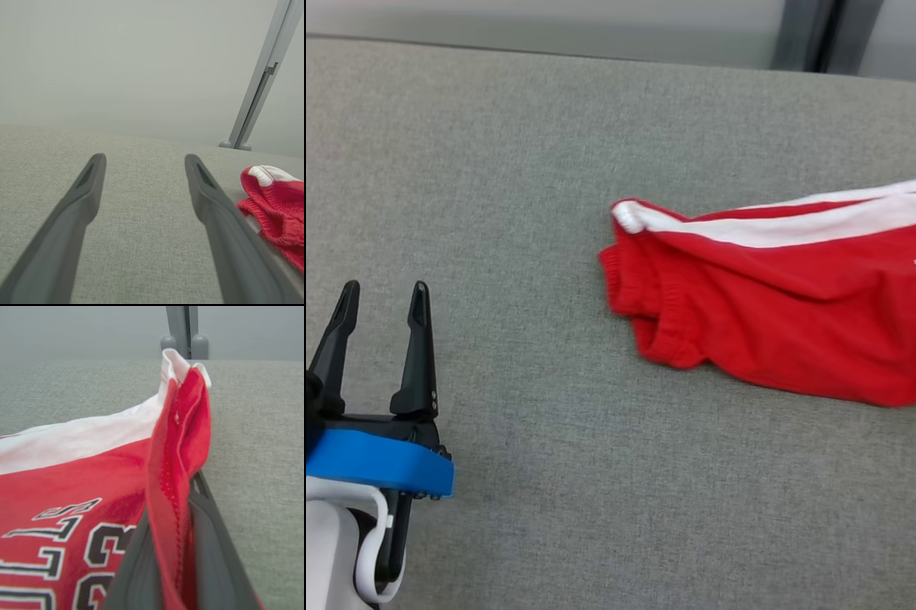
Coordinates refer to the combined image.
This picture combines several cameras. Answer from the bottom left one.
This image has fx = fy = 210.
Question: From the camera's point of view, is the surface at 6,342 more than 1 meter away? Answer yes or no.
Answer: no

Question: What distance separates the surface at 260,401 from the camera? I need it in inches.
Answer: roughly 6.2 inches

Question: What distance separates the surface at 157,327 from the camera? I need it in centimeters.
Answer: roughly 45.1 centimeters

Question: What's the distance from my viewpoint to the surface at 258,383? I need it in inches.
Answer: roughly 6.8 inches

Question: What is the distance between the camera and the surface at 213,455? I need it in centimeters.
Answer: roughly 13.4 centimeters

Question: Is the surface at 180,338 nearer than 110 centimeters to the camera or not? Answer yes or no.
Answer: yes

